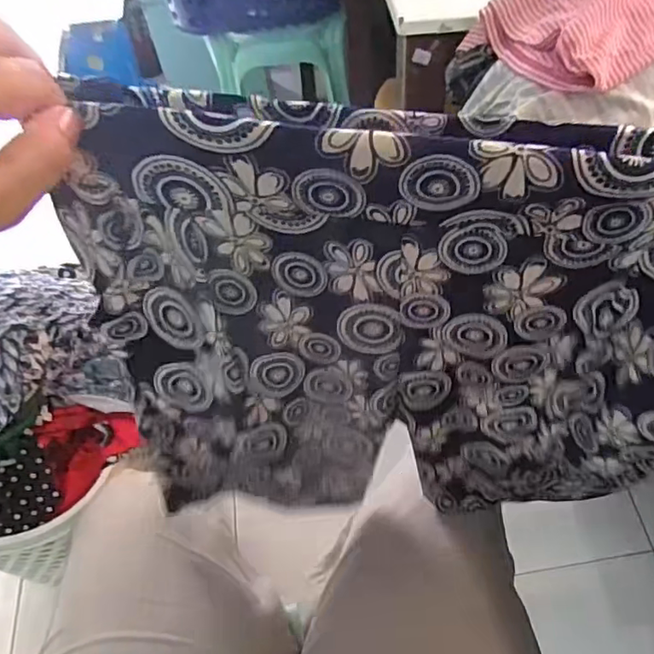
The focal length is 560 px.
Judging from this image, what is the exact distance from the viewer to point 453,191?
10.81 inches

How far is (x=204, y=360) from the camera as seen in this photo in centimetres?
40.8

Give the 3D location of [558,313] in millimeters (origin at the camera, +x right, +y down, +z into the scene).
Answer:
(142, -7, 335)

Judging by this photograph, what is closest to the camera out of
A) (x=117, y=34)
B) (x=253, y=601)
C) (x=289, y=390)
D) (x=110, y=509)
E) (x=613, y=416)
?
(x=613, y=416)

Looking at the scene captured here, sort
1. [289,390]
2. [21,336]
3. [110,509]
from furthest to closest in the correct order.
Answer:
[21,336] > [110,509] > [289,390]

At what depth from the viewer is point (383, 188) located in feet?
0.938

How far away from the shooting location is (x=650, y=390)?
32.6 centimetres

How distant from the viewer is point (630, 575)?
0.958 m

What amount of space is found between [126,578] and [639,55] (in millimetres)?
717

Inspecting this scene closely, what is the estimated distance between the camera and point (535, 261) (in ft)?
0.998

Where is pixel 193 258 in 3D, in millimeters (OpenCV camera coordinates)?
(-73, -35, 341)

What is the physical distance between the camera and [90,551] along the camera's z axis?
1.859 ft

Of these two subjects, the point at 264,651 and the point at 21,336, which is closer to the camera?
the point at 264,651

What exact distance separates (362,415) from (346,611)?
197 mm

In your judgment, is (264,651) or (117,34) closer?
(264,651)

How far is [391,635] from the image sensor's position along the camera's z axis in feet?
1.542

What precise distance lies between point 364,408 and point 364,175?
0.207 m

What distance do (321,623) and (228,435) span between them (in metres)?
0.199

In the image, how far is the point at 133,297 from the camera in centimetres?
38.4

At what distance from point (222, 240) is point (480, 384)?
205 millimetres

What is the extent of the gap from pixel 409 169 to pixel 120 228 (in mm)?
178

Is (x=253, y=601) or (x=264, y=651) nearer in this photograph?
(x=264, y=651)

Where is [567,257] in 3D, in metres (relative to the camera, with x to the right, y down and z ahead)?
(0.129, -0.036, 0.297)
